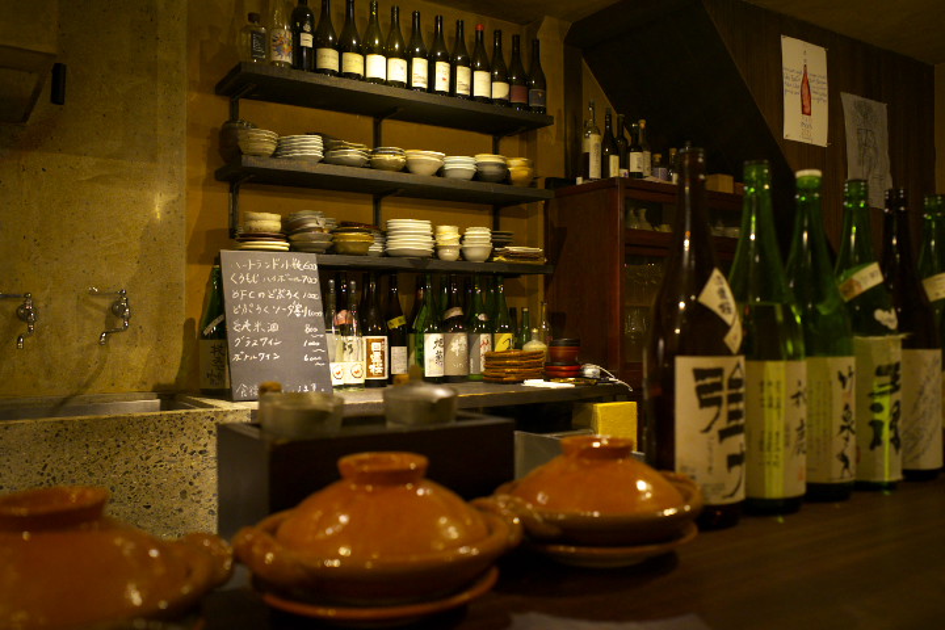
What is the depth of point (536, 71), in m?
2.953
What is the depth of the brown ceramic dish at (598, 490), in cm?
68.5
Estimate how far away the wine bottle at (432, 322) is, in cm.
258.0
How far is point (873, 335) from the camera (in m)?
0.915
